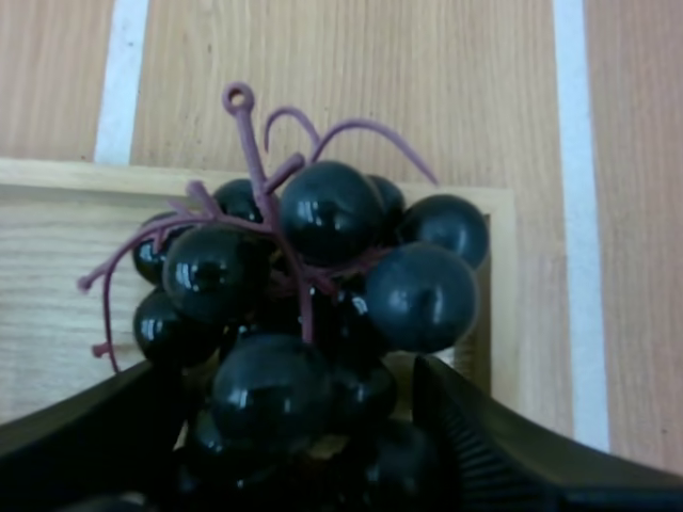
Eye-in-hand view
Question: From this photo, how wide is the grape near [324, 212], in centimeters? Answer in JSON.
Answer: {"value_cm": 2}

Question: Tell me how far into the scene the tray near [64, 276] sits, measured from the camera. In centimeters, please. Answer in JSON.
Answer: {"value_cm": 13}

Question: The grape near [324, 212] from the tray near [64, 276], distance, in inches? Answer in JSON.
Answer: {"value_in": 4}

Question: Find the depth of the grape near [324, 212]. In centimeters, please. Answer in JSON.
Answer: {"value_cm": 8}

